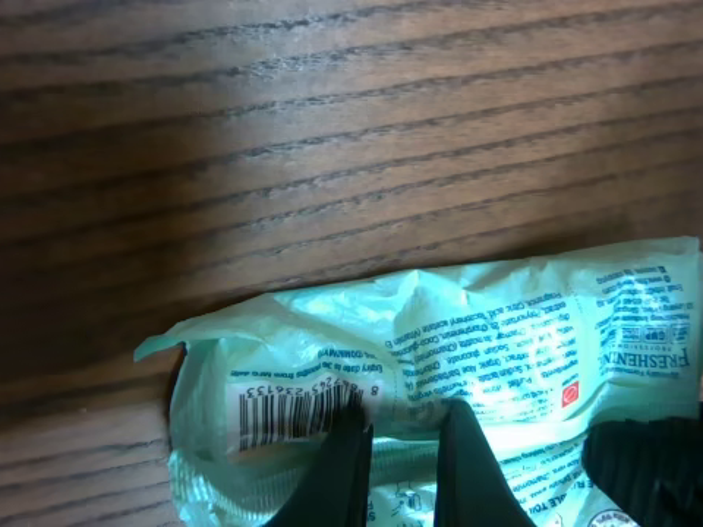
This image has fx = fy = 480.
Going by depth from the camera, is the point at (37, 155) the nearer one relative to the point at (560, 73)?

Yes

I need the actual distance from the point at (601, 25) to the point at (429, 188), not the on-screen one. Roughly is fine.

Around 6 cm.

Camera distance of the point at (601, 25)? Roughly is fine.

I'd estimate 11 cm.

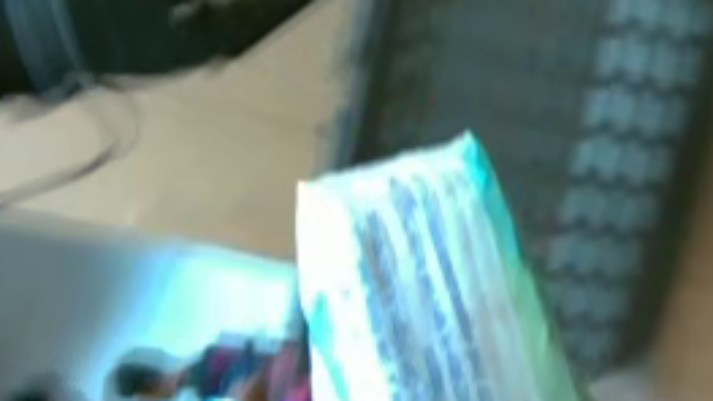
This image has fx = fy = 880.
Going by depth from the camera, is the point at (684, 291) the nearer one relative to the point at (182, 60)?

No

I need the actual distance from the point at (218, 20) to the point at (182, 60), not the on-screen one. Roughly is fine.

Around 2 cm.

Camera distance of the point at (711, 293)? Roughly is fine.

I'd estimate 56 cm.

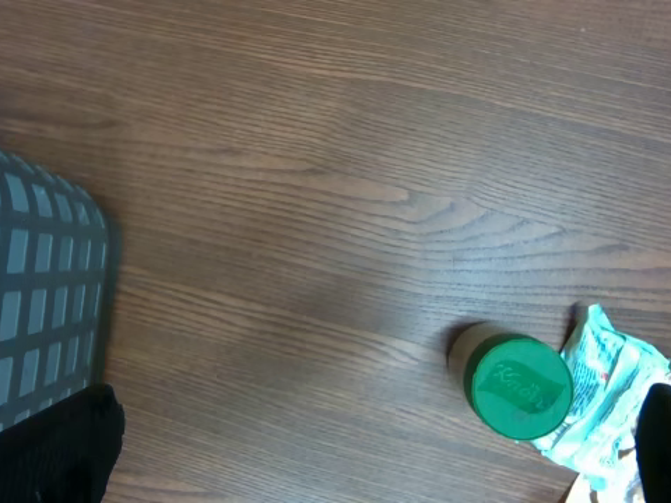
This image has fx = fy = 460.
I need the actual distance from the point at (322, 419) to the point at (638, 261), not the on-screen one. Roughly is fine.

Around 29 cm.

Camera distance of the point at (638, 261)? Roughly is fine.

I'd estimate 36 cm.

